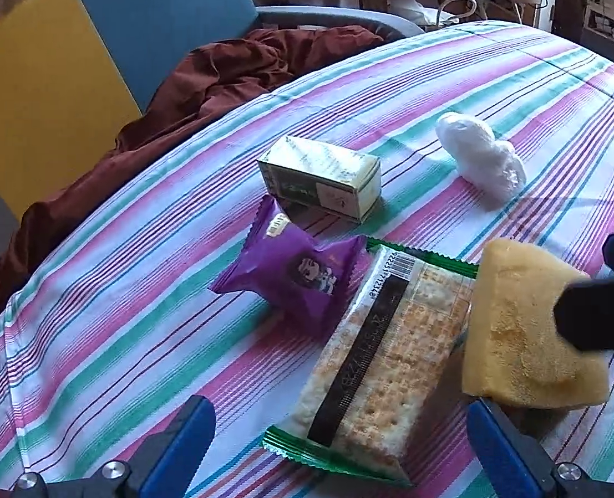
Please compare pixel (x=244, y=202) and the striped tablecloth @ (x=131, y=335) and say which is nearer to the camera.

The striped tablecloth @ (x=131, y=335) sits closer.

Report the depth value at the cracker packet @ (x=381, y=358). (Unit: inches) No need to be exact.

5 inches.

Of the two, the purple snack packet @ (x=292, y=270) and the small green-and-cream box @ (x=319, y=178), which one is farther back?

It would be the small green-and-cream box.

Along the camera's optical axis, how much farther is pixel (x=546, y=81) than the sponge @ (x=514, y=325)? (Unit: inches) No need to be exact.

7 inches farther.

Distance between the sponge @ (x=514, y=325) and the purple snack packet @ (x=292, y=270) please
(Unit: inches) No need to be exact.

Roughly 4 inches in a straight line.

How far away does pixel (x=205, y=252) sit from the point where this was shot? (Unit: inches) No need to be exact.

Pixel (x=205, y=252) sits about 8 inches away.

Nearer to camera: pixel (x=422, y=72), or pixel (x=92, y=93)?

Pixel (x=422, y=72) is in front.

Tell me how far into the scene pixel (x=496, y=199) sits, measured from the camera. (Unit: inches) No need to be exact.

About 8 inches from the camera.

